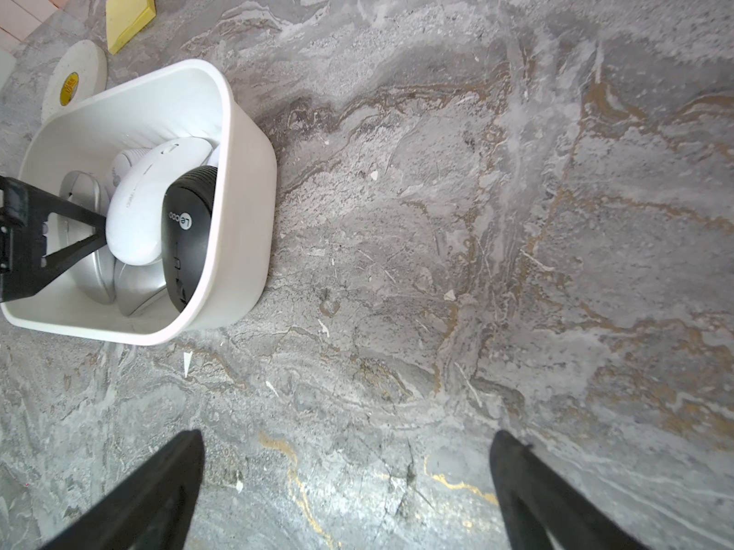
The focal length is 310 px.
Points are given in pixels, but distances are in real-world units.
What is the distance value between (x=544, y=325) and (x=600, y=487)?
6.8cm

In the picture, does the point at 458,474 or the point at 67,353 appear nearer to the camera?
the point at 458,474

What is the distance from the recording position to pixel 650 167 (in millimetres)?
155

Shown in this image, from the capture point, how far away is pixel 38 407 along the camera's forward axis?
0.300 meters

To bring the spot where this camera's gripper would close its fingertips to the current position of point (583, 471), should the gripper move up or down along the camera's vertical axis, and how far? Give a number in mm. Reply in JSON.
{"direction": "down", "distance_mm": 34}

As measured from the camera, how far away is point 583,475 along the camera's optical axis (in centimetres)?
14.8

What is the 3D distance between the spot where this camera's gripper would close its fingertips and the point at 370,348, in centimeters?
9.4

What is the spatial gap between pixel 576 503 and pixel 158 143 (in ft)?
1.111

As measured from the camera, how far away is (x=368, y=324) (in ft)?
0.628

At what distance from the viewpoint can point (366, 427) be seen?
183 mm

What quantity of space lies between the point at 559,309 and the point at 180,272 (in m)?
0.215

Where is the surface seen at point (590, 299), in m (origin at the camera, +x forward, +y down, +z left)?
(0.156, 0.011, -0.106)

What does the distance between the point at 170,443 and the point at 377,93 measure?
214mm

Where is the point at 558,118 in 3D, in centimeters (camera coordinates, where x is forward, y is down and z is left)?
(17.1, -7.8, -10.1)

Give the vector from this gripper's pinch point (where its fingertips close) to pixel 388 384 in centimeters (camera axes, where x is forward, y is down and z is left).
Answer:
(8.7, 1.0, -1.8)

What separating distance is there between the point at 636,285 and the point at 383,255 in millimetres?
123

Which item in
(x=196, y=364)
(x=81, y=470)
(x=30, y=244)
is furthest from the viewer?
(x=81, y=470)

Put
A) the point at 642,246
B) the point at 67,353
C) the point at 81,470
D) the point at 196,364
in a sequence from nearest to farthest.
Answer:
the point at 642,246 < the point at 196,364 < the point at 81,470 < the point at 67,353

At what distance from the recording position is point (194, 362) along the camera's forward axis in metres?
0.235

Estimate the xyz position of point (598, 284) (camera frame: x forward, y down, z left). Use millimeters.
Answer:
(156, 4, -110)

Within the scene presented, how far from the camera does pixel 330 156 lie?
0.713 ft

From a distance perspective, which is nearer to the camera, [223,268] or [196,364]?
[223,268]

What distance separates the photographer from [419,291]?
0.183 metres

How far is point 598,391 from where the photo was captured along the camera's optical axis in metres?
0.150

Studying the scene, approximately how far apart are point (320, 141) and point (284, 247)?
0.253ft

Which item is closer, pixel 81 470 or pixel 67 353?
pixel 81 470

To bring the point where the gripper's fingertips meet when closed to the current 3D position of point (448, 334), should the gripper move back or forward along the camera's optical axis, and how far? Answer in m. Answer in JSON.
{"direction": "forward", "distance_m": 0.079}
